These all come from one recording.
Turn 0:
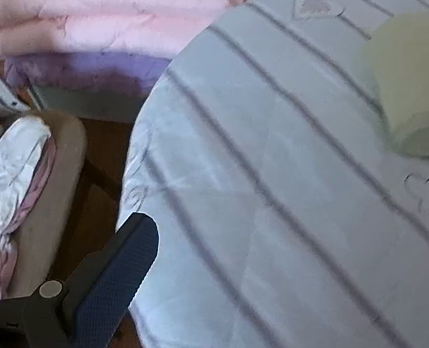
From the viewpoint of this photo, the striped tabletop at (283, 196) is 23.3 centimetres away.
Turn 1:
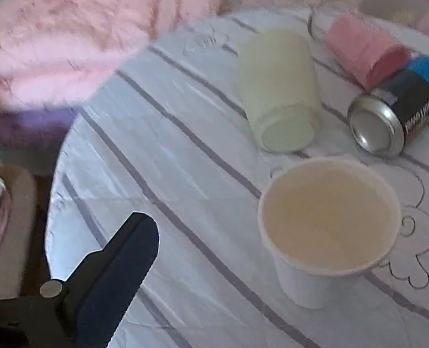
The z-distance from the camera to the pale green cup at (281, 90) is 27.6 centimetres.
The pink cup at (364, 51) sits 31.7 centimetres from the camera.
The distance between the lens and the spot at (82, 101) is 86.3 centimetres.
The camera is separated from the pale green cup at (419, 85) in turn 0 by 20.3 centimetres.
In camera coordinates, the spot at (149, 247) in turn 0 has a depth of 11.2 centimetres.
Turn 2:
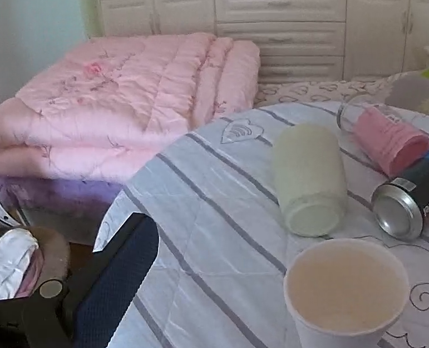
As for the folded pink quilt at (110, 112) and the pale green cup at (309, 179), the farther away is the folded pink quilt.
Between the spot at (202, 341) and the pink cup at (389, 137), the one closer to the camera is the spot at (202, 341).
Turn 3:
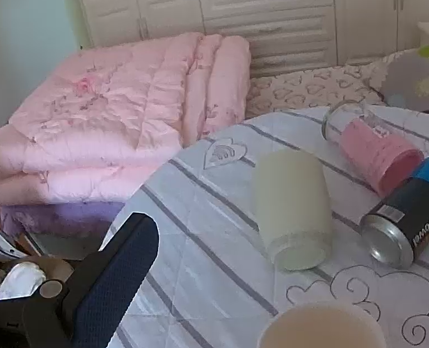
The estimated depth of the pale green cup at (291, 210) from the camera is 29.9 centimetres.
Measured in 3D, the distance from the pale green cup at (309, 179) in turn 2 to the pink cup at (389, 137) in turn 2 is 12.4 centimetres.
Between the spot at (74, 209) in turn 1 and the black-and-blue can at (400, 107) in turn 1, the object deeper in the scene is the spot at (74, 209) in turn 1.
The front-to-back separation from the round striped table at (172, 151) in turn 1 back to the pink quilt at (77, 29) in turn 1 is 50.7 centimetres.
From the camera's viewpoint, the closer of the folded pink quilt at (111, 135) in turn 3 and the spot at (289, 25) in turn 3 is the folded pink quilt at (111, 135) in turn 3.
